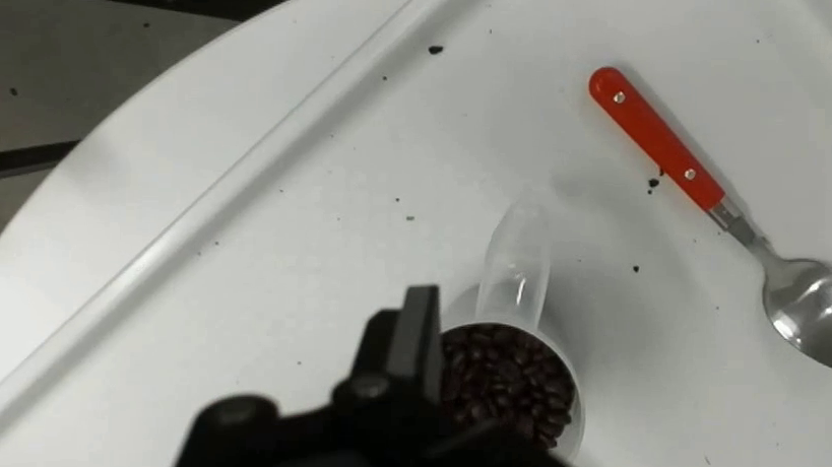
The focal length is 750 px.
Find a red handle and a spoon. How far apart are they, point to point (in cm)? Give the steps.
Red handle: pixel (615, 94), depth ≈ 35.2 cm
Spoon: pixel (809, 294), depth ≈ 37.0 cm
Offset in the image plane ≈ 13.8 cm
Depth offset = 37.0 − 35.2 = 1.8 cm
Straight-line distance = √(offset in the image plane² + depth offset²) = √(13.8² + 1.8²) = 13.9 cm
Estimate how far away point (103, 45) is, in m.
1.092
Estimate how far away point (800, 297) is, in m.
0.370
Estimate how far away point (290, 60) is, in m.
0.376
